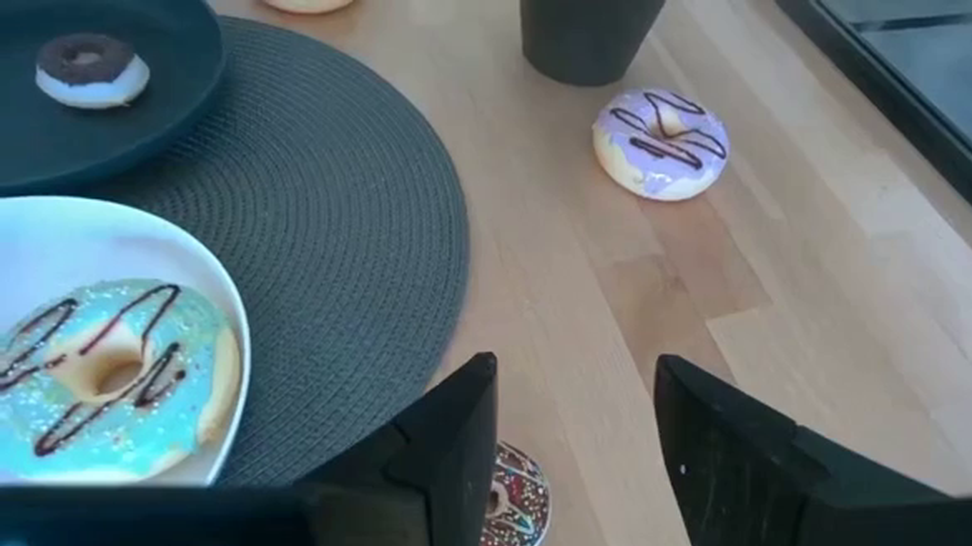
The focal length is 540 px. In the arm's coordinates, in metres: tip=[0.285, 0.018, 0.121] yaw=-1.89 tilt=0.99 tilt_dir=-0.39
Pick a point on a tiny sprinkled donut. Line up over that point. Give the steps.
Tiny sprinkled donut: pixel (509, 498)
Going straight down, the gripper lands at: (525, 528)
Gap right in the picture ≈ -0.007 m
Gap up in the picture ≈ 0.010 m
Picture right, in the arm's axes = (cos(yaw), sin(yaw)) = (cos(-1.89), sin(-1.89)) = (-0.314, -0.949)
Picture up, in the arm's axes = (-sin(yaw), cos(yaw)) = (0.949, -0.314)
Move = gap right × picture right + gap up × picture up = -0.007 × (-0.314, -0.949) + 0.010 × (0.949, -0.314) = (0.012, 0.004) m
Goal = tip + move = (0.285, 0.018) + (0.012, 0.004) = (0.297, 0.022) m
Distance to move = √(0.012² + 0.004²) = 0.013 m
Lined up already (within 0.02 m)? 0.013 < 0.02, so yes
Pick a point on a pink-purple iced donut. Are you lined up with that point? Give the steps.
Pink-purple iced donut: pixel (663, 141)
Going straight down, the gripper lands at: (525, 528)
Gap right in the picture ≈ 0.077 m
Gap up in the picture ≈ 0.213 m
Picture right, in the arm's axes = (cos(yaw), sin(yaw)) = (cos(-1.89), sin(-1.89)) = (-0.314, -0.949)
Picture up, in the arm's axes = (-sin(yaw), cos(yaw)) = (0.949, -0.314)
Move = gap right × picture right + gap up × picture up = 0.077 × (-0.314, -0.949) + 0.213 × (0.949, -0.314) = (0.178, -0.140) m
Goal = tip + move = (0.285, 0.018) + (0.178, -0.140) = (0.463, -0.122) m
Distance to move = √(0.178² + (-0.140)²) = 0.226 m
Lined up (within 0.02 m)? 0.226 ≥ 0.02, so no
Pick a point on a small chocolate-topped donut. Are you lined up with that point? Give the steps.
Small chocolate-topped donut: pixel (92, 67)
Going straight down, the gripper lands at: (525, 528)
Gap right in the picture ≈ -0.244 m
Gap up in the picture ≈ 0.224 m
Picture right, in the arm's axes = (cos(yaw), sin(yaw)) = (cos(-1.89), sin(-1.89)) = (-0.314, -0.949)
Picture up, in the arm's axes = (-sin(yaw), cos(yaw)) = (0.949, -0.314)
Move = gap right × picture right + gap up × picture up = -0.244 × (-0.314, -0.949) + 0.224 × (0.949, -0.314) = (0.289, 0.161) m
Goal = tip + move = (0.285, 0.018) + (0.289, 0.161) = (0.574, 0.179) m
Distance to move = √(0.289² + 0.161²) = 0.331 m
Lined up (within 0.02 m)? 0.331 ≥ 0.02, so no
